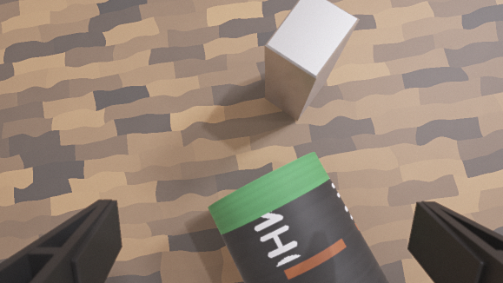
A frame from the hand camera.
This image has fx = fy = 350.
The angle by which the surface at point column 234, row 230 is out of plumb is 45 degrees.
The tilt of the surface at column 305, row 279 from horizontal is 7 degrees.
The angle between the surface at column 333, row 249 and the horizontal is 24 degrees.
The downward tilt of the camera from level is 81 degrees.
